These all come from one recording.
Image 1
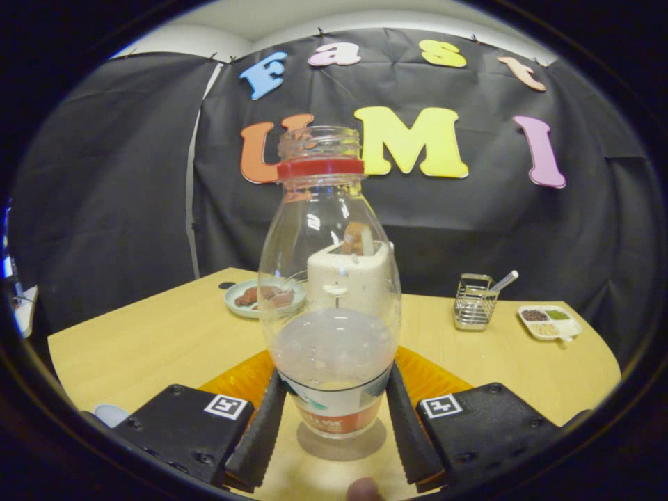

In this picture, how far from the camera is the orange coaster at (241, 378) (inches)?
4 in
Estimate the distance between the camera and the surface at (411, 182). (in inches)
23 in
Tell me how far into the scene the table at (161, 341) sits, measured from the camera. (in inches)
13 in
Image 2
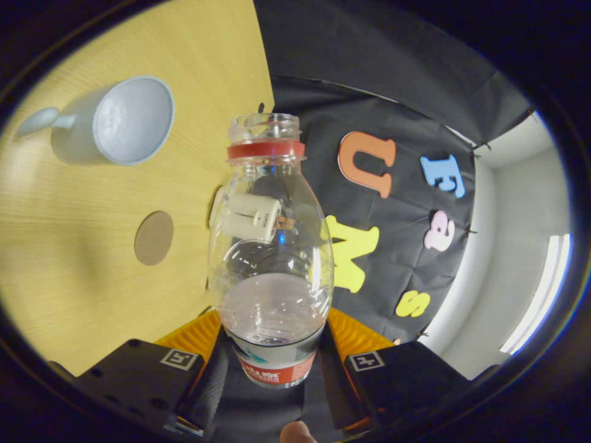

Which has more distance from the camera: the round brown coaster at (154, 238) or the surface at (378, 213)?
The surface at (378, 213)
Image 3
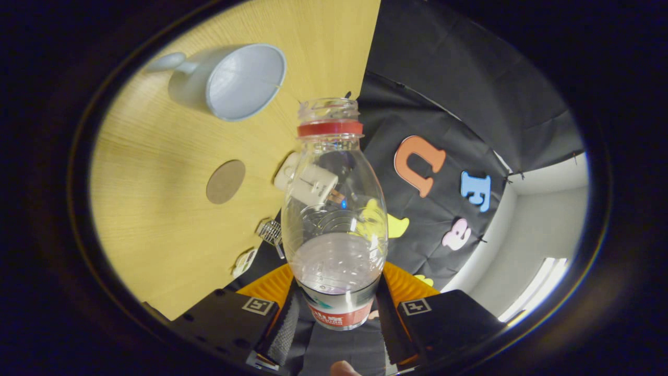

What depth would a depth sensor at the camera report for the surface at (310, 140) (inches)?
3 in
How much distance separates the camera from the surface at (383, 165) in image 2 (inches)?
35 in
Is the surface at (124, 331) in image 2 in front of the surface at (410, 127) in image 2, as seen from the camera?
Yes
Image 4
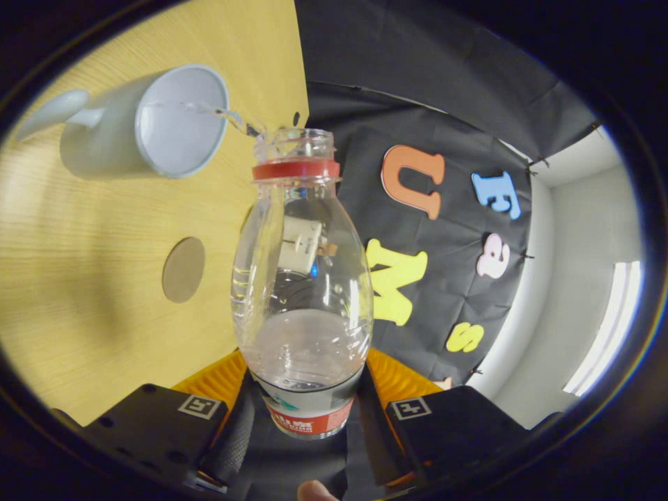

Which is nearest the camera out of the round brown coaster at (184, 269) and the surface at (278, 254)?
The surface at (278, 254)
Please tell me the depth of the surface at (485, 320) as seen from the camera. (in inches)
39 in
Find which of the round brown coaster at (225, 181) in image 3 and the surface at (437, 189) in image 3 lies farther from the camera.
The surface at (437, 189) in image 3
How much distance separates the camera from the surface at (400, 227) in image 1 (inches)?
24 in
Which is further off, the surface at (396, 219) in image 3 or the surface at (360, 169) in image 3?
The surface at (396, 219) in image 3
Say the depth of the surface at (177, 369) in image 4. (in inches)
12 in
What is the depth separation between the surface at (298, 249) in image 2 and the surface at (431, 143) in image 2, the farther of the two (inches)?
33 in
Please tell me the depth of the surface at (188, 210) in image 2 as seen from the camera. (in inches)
17 in
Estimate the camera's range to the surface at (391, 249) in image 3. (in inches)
34 in
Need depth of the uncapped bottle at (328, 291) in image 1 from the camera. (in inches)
3 in
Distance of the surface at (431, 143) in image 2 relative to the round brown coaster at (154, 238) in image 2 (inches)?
55 in
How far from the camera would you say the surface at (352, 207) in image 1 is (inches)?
3 in
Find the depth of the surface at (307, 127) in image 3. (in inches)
3 in
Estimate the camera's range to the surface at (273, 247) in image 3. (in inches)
31 in
